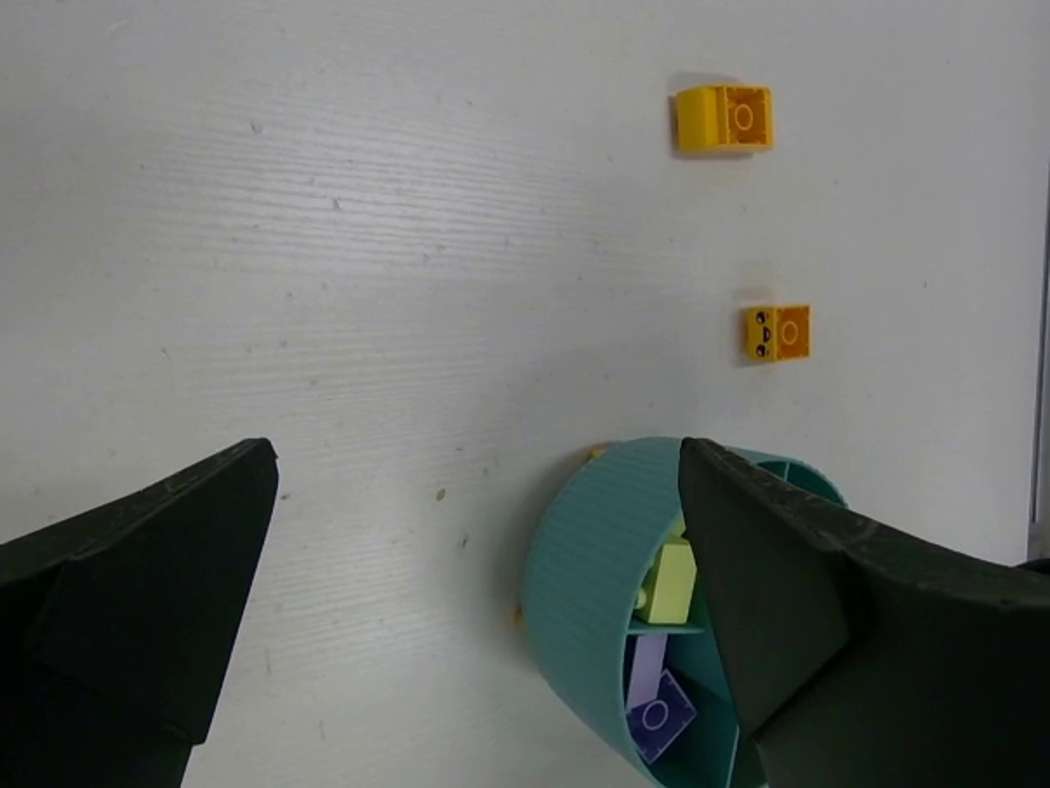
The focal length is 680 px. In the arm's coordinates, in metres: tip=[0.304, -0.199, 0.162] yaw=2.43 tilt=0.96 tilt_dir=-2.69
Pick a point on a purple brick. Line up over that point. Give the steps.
Purple brick: pixel (657, 722)
Going straight down, the gripper lands at: (308, 409)
Offset right in the image ≈ 0.131 m
Offset up in the image ≈ -0.138 m
Image right, in the arm's axes = (cos(yaw), sin(yaw)) = (cos(2.43), sin(2.43)) = (-0.757, 0.653)
Image up, in the arm's axes = (-sin(yaw), cos(yaw)) = (-0.653, -0.757)
Move = offset right × image right + offset up × image up = 0.131 × (-0.757, 0.653) + (-0.138) × (-0.653, -0.757) = (-0.009, 0.190) m
Target = tip + move = (0.304, -0.199) + (-0.009, 0.190) = (0.295, -0.009) m
Length of the move = √((-0.009)² + 0.190²) = 0.190 m
Lined up before moving (within 0.02 m)? 0.190 ≥ 0.02, so no
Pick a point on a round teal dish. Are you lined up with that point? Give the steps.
Round teal dish: pixel (607, 522)
Going straight down, the gripper lands at: (308, 409)
Offset right in the image ≈ 0.106 m
Offset up in the image ≈ -0.048 m
Image right, in the arm's axes = (cos(yaw), sin(yaw)) = (cos(2.43), sin(2.43)) = (-0.757, 0.653)
Image up, in the arm's axes = (-sin(yaw), cos(yaw)) = (-0.653, -0.757)
Move = offset right × image right + offset up × image up = 0.106 × (-0.757, 0.653) + (-0.048) × (-0.653, -0.757) = (-0.049, 0.106) m
Target = tip + move = (0.304, -0.199) + (-0.049, 0.106) = (0.255, -0.093) m
Length of the move = √((-0.049)² + 0.106²) = 0.117 m
Lined up (within 0.02 m)? 0.117 ≥ 0.02, so no
